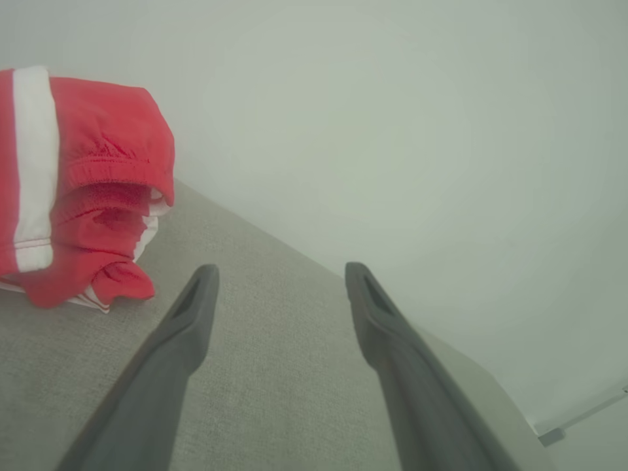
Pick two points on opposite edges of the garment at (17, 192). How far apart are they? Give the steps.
True span ≈ 13.4 cm
Opposite edges: (12, 288), (24, 69)
Span in the image = √((24 − 12)² + (288 − 69)²) = 219 px
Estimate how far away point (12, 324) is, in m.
0.188
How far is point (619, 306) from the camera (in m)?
0.920
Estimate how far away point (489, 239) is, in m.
0.769
